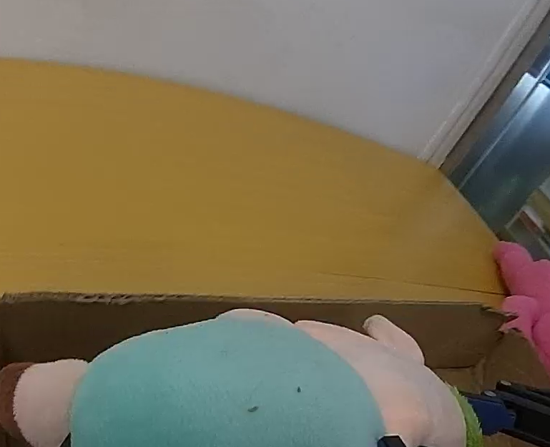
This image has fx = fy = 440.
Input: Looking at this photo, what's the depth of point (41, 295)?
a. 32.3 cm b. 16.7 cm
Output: b.
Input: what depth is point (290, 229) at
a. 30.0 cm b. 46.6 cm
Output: b.
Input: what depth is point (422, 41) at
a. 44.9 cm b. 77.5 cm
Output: b.
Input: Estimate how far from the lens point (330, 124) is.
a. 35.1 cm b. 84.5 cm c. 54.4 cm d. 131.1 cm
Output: b.
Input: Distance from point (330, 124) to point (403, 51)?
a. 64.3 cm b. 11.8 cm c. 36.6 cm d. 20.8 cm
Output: d.
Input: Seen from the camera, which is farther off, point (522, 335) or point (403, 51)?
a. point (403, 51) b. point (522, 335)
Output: a.
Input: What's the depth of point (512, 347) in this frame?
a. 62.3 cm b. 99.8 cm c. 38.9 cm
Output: c.
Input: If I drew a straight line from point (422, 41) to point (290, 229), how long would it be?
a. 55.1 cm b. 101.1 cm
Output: a.
